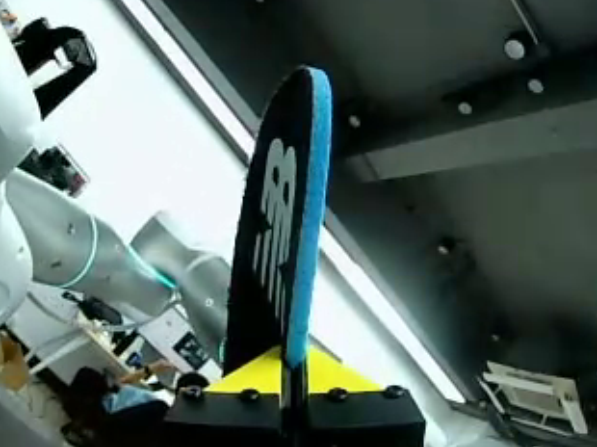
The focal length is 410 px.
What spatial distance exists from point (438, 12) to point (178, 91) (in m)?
2.121

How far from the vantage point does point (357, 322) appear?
3.850m

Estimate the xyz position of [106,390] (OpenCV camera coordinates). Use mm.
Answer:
(-1165, 1041, 2156)

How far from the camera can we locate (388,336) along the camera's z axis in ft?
13.201

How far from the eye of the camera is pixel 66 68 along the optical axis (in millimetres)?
2071

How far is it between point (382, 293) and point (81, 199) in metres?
2.593

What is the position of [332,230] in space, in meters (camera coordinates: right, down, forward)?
(0.280, 0.057, 3.383)

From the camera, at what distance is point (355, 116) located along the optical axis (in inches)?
131.47

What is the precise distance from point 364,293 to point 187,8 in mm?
2877

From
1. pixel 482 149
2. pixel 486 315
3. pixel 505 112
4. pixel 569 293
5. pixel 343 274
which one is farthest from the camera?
pixel 486 315

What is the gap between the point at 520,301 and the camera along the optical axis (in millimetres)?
3362

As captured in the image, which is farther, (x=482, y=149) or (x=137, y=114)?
(x=137, y=114)

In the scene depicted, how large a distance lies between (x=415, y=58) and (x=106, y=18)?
2.501 metres

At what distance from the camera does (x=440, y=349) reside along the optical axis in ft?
12.587

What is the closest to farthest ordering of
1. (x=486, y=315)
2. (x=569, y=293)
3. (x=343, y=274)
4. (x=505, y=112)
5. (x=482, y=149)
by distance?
(x=505, y=112)
(x=482, y=149)
(x=569, y=293)
(x=343, y=274)
(x=486, y=315)

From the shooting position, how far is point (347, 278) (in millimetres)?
3658

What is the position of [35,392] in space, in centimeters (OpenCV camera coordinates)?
(-185.1, 123.5, 227.4)

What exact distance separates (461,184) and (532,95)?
1288 millimetres

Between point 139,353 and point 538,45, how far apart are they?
314.6 centimetres

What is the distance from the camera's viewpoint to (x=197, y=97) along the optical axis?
10.554ft

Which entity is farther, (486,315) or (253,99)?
(486,315)

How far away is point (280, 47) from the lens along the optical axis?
3.127 meters

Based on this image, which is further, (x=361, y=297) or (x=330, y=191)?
(x=361, y=297)
